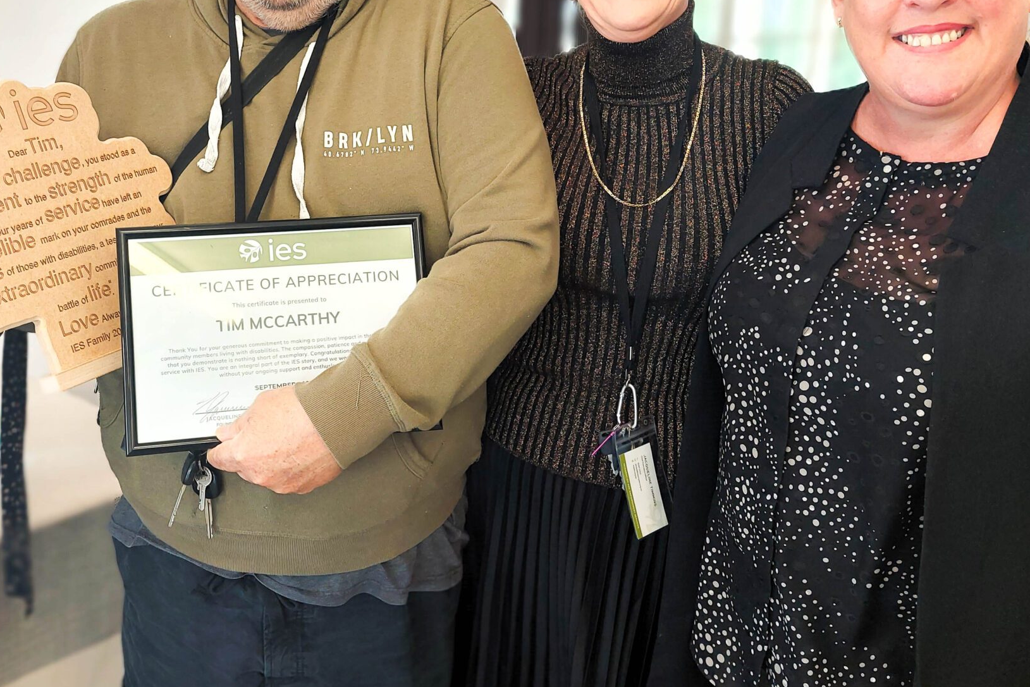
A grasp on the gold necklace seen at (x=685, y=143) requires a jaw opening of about 0.12 m.
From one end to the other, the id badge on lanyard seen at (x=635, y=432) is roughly 0.51 m.
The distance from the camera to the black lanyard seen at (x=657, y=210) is 1.26 m.
